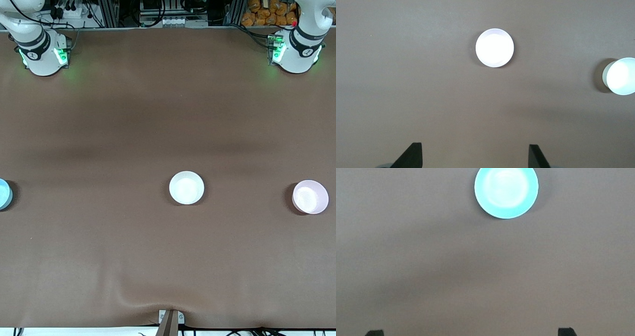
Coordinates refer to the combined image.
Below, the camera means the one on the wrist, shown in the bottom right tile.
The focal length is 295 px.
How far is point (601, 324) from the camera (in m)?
0.66
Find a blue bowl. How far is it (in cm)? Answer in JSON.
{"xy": [506, 186], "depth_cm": 59.2}
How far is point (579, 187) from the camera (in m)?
0.60
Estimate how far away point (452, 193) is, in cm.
60.2
